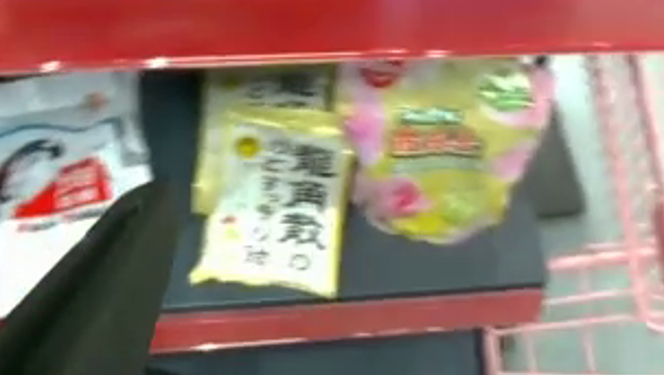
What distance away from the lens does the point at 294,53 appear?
32.2 cm

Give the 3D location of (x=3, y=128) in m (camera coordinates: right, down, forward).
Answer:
(-0.303, -0.053, 0.701)

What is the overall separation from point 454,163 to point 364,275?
5.74 inches

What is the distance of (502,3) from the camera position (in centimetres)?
31.3

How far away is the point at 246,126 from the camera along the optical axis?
0.724 meters

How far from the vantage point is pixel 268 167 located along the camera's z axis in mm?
704

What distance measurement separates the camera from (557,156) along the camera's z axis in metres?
1.249

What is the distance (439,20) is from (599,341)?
950mm

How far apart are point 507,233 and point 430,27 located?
0.416 m

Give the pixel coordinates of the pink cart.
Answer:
(662,248)

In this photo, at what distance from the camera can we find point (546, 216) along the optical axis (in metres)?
1.214

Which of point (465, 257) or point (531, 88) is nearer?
point (531, 88)

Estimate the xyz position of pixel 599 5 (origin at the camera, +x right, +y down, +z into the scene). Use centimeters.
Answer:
(12.0, -8.1, 31.6)

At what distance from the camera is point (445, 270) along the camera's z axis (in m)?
0.680

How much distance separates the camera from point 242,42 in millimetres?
318

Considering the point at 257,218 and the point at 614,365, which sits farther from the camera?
the point at 614,365

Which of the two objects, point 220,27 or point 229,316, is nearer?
point 220,27

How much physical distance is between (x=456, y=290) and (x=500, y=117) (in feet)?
0.619
